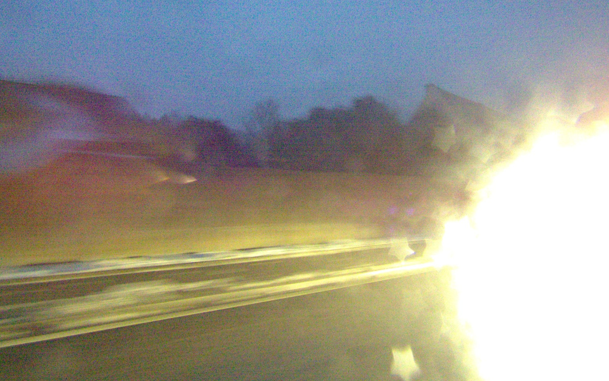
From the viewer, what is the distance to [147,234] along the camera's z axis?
5962mm

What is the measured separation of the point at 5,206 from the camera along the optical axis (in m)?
4.97

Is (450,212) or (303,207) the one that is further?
(450,212)

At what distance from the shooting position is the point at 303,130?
73.1 ft

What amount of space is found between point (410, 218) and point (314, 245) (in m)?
3.81

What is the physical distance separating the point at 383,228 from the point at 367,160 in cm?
198

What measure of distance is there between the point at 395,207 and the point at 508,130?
27148mm

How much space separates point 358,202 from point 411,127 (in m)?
10.7

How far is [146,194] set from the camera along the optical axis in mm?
5920

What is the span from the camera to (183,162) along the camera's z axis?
6225 millimetres

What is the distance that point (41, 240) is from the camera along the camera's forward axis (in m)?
5.19

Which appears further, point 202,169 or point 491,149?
point 491,149

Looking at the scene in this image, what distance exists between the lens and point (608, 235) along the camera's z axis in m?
7.85

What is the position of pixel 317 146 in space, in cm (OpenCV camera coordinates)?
(88, -271, 2046)

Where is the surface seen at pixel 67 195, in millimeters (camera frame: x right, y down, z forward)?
(-3985, 91, 5343)

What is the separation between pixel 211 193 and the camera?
649 cm

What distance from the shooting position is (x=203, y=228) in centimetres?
643

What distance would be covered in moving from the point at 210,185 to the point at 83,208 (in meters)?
2.17

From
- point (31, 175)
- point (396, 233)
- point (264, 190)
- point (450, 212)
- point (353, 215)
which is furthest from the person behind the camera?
point (450, 212)

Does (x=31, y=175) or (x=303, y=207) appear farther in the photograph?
(x=303, y=207)

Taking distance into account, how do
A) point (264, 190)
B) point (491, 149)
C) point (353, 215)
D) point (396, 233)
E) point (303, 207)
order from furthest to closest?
1. point (491, 149)
2. point (396, 233)
3. point (353, 215)
4. point (303, 207)
5. point (264, 190)

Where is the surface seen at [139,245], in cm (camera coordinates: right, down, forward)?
(-307, 99, 589)

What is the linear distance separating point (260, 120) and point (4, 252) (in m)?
13.9
